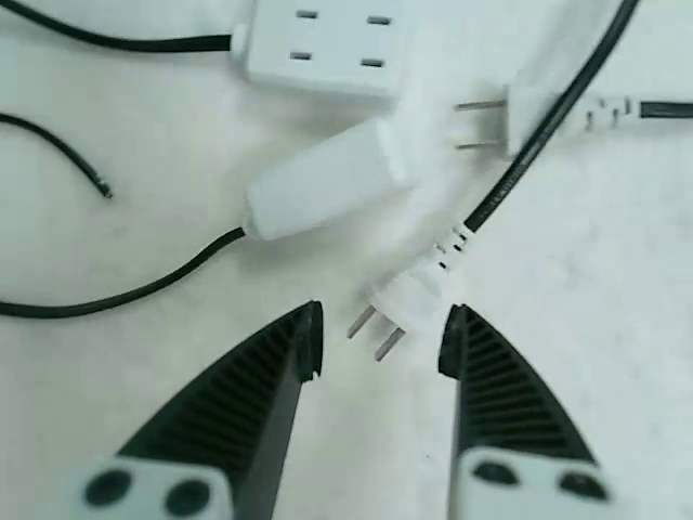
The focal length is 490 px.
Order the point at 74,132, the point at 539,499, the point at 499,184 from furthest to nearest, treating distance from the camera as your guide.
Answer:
the point at 74,132
the point at 499,184
the point at 539,499

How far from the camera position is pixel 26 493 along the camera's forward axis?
197mm

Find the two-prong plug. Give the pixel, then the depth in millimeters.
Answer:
(417,290), 164 millimeters

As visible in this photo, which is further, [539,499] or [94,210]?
[94,210]

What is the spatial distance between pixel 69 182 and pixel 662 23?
208 millimetres

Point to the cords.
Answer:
(541, 142)

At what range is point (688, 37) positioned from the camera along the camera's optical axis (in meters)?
0.151

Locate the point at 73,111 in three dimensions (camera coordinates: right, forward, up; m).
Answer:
(-0.098, 0.181, 0.052)

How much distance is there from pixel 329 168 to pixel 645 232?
0.343 ft

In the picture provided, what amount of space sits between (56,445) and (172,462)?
0.148 metres

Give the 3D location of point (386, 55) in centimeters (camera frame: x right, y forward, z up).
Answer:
(1.5, 15.7, 6.3)

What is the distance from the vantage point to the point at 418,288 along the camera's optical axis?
0.539ft

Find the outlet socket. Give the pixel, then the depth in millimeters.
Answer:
[326, 37], 159 millimeters

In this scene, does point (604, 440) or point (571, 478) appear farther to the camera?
point (604, 440)

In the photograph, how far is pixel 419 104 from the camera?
0.165m

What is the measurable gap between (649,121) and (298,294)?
0.128m

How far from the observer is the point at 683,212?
0.518 ft

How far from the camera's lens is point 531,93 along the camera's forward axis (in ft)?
0.517

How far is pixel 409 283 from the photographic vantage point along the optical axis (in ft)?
0.540

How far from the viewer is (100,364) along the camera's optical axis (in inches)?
7.45
